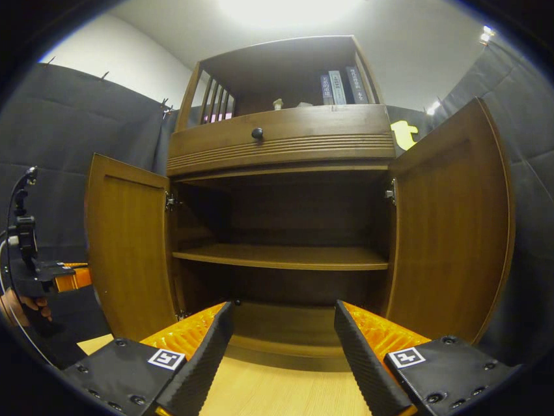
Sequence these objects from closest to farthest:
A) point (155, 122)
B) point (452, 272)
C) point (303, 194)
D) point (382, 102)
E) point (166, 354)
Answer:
1. point (166, 354)
2. point (452, 272)
3. point (382, 102)
4. point (303, 194)
5. point (155, 122)

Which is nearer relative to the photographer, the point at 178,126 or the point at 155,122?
the point at 178,126

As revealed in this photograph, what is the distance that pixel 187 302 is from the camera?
511 millimetres

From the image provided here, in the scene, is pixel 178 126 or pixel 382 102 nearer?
pixel 382 102

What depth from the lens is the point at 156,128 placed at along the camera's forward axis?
1119 millimetres

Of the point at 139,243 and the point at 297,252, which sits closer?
the point at 139,243

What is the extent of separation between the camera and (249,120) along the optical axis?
1.489ft

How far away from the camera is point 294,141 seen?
0.415 metres

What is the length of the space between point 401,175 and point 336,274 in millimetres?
613

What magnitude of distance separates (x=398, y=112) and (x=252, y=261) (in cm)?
147.6

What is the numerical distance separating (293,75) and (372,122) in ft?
1.823

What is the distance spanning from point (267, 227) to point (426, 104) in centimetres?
156.8

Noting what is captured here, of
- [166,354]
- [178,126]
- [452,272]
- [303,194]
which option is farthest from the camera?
[303,194]

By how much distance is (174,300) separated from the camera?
46.8 cm

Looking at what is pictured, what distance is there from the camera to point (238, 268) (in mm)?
856

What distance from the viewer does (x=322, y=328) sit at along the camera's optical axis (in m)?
0.542

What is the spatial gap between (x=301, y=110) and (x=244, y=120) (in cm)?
13.7

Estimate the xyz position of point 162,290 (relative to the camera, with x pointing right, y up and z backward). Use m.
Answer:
(-0.299, -0.236, -0.445)

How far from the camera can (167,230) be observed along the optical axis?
0.483 m

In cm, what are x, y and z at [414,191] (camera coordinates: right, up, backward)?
(20.8, 3.1, -26.9)

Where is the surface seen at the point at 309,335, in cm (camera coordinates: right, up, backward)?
(9.2, -41.9, -50.1)

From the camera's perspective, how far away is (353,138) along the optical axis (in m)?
0.381

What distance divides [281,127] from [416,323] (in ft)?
1.594
